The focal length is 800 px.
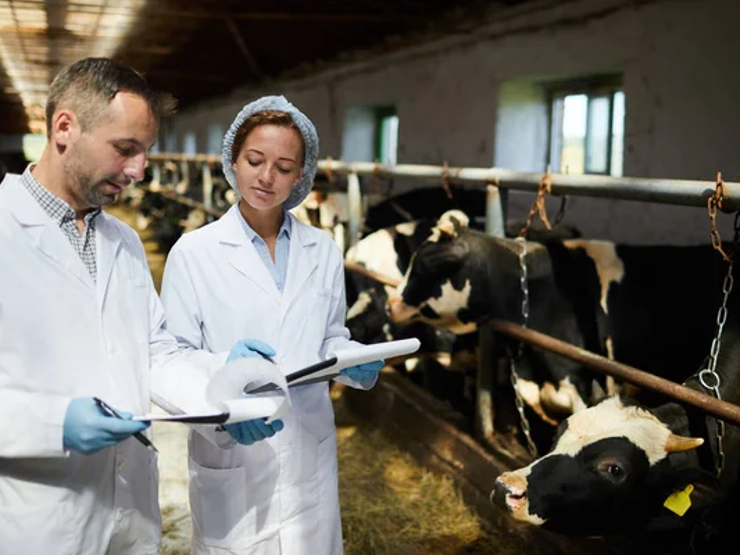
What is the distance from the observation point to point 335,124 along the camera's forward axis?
35.9 ft

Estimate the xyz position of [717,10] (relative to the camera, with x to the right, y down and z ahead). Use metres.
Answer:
(2.17, -1.67, 4.99)

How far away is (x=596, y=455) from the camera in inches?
102

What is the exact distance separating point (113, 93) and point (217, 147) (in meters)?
17.9

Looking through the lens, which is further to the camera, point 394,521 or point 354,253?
point 354,253

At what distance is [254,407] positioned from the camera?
5.44 ft

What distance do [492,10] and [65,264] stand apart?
6.05 m

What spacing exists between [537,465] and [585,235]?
3.89m

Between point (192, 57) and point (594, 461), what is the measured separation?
10936mm

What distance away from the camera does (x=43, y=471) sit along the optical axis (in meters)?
1.78

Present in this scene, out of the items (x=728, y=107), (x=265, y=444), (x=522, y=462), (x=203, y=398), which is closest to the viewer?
(x=203, y=398)

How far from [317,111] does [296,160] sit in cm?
949

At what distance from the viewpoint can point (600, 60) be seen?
597cm

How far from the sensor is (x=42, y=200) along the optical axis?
1.88m

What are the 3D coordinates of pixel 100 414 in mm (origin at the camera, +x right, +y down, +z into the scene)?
(-541, 275, 1602)

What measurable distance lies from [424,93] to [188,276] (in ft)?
21.5

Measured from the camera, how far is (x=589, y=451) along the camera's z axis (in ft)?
8.58

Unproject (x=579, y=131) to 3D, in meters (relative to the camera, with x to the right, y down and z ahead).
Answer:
(1.78, -1.24, 6.76)

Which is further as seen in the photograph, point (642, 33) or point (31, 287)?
point (642, 33)

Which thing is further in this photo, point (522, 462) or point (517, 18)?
point (517, 18)

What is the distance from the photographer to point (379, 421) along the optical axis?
5.09 meters

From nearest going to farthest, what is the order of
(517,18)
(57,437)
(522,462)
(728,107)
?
(57,437) < (522,462) < (728,107) < (517,18)

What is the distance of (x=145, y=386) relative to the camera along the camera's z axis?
202cm
